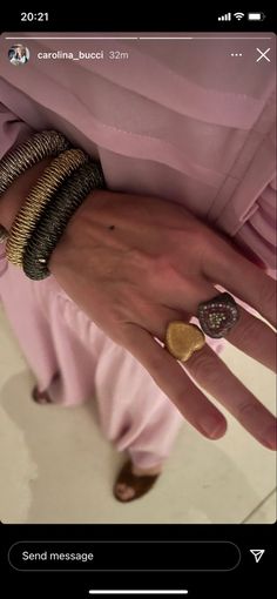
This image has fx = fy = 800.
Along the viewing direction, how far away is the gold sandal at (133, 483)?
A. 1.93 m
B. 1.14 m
A. 1.93 m
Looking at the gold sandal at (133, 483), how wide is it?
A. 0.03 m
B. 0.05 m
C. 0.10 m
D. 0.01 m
C. 0.10 m
